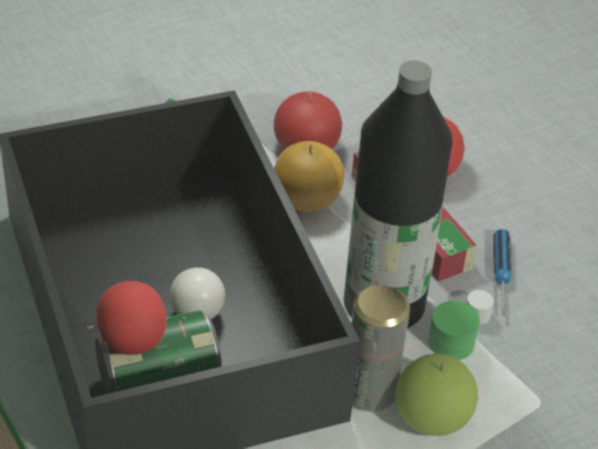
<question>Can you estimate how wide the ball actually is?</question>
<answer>around 0.06 m</answer>
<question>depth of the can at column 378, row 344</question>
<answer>around 1.35 m</answer>
